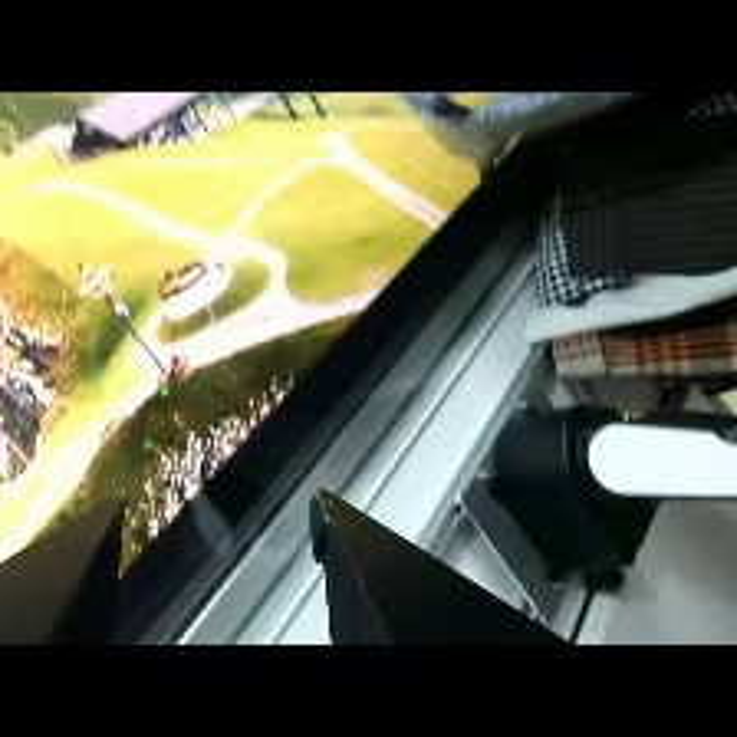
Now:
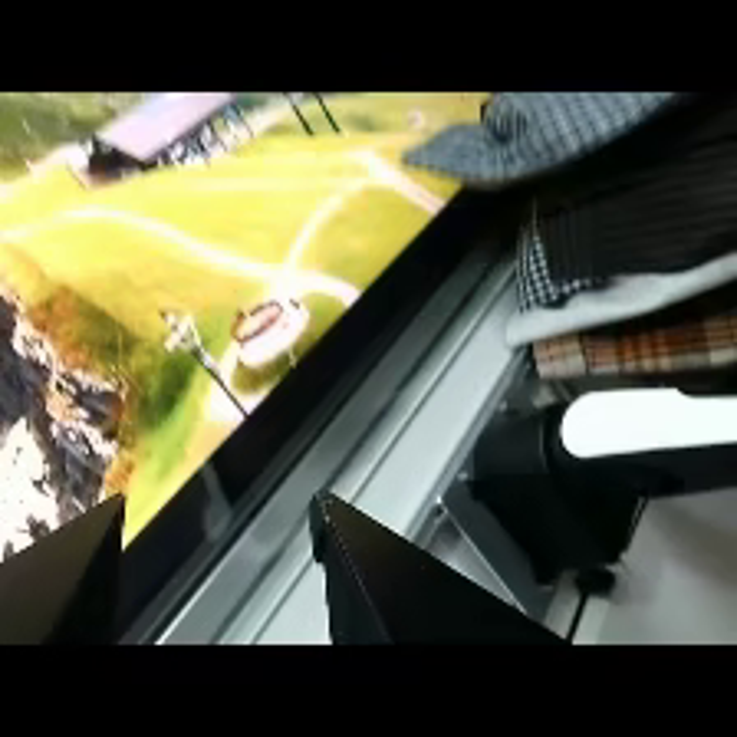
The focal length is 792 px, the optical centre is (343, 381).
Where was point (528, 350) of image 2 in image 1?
[547, 347]
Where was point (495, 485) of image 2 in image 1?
[514, 484]
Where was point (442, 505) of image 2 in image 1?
[461, 503]
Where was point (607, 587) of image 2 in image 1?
[616, 585]
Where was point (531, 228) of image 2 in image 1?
[553, 224]
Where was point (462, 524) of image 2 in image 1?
[479, 522]
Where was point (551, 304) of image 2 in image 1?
[571, 301]
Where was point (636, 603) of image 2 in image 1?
[643, 602]
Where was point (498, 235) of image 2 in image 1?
[519, 228]
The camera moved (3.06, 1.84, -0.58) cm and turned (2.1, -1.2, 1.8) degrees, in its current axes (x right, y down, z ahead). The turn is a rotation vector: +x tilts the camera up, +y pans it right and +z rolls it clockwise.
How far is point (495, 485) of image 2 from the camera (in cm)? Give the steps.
Match in image 1: (514, 484)
Lens distortion: small
Corrected for the turn = (514, 484) rotated by (-2.1, 1.2, -1.8) degrees = (536, 508)
Parallax in x = 536 − 495 = 41 px
Pixels from centre = 536 − 343 = 193 px
Depth = (focal length × move right − pixels from centre × move ahead) ÷ parallax = (792 × 3.06 − 193 × (-0.58)) ÷ 41 = (2423.52 − (-111.94)) ÷ 41 = 2535.46 ÷ 41 = 61.8 cm
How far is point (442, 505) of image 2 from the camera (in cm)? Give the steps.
Match in image 1: (461, 503)
Lens distortion: small
Corrected for the turn = (461, 503) rotated by (-2.1, 1.2, -1.8) degrees = (483, 529)
Parallax in x = 483 − 442 = 41 px
Pixels from centre = 483 − 343 = 140 px
Depth = (focal length × move right − pixels from centre × move ahead) ÷ parallax = (792 × 3.06 − 140 × (-0.58)) ÷ 41 = (2423.52 − (-81.2)) ÷ 41 = 2504.72 ÷ 41 = 61.1 cm
